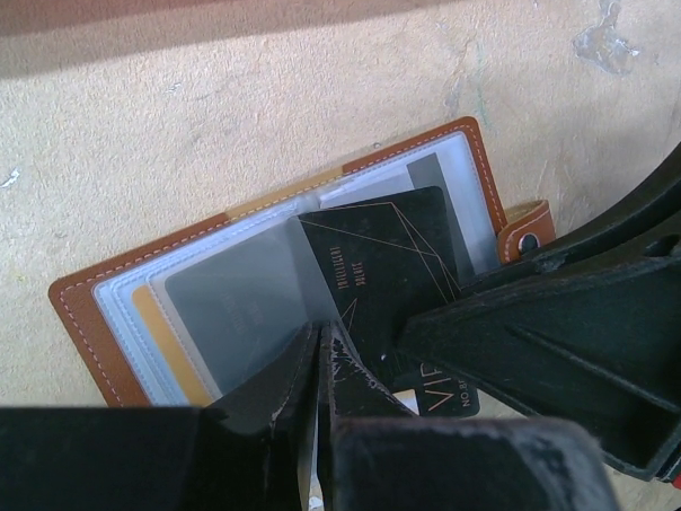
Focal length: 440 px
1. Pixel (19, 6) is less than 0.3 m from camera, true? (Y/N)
Y.
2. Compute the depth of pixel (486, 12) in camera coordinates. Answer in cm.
17.2 cm.
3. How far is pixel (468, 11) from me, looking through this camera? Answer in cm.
16.9 cm.
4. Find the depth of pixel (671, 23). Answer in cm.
20.2 cm.
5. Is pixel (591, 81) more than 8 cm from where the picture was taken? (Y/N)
Y.
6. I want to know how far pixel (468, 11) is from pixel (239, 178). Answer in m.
0.110 m.
